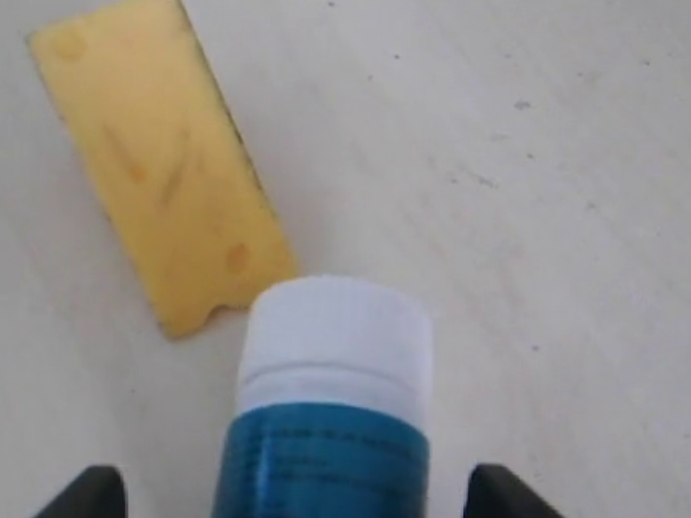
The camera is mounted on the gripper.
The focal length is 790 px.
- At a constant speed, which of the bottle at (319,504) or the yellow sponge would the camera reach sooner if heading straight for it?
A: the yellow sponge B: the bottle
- B: the bottle
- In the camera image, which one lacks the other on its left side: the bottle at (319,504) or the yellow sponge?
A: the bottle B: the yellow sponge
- B: the yellow sponge
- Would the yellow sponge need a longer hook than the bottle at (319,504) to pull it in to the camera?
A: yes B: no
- A: yes
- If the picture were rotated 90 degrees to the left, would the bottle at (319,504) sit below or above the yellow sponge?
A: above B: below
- A: above
